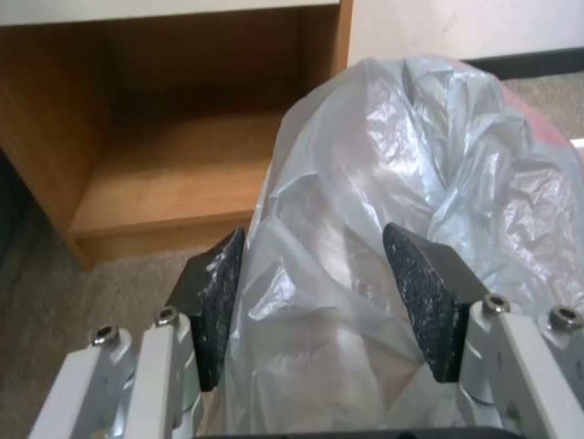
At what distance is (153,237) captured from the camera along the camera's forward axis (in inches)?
17.84

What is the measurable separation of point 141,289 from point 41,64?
0.854 feet

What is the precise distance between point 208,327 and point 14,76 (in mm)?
429

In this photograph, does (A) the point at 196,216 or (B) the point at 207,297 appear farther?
(A) the point at 196,216

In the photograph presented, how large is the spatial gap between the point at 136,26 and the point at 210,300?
59.8 centimetres

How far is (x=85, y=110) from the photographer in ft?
1.552

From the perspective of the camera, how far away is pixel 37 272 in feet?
1.472

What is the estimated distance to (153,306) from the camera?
1.386 ft

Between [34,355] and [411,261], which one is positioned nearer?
[411,261]

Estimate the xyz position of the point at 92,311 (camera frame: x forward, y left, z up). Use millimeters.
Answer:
(419, 285, -98)

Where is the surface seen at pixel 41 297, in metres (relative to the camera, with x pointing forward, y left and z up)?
(0.428, 0.366, -0.085)

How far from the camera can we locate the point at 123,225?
0.425 meters

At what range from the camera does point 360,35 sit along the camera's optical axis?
663mm

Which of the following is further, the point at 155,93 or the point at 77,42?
the point at 155,93

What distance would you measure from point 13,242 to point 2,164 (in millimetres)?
96

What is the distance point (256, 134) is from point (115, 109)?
0.274m

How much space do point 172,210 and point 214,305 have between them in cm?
37.9

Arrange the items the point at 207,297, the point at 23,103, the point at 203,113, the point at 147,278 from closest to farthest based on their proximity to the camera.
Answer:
the point at 207,297 → the point at 23,103 → the point at 147,278 → the point at 203,113

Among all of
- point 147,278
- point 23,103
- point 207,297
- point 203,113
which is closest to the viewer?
point 207,297

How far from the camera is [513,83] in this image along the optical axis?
2.272ft

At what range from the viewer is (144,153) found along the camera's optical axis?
50.4 cm

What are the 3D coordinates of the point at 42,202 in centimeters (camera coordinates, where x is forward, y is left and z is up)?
(38.4, 32.5, 1.7)

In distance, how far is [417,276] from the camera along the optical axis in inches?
4.02
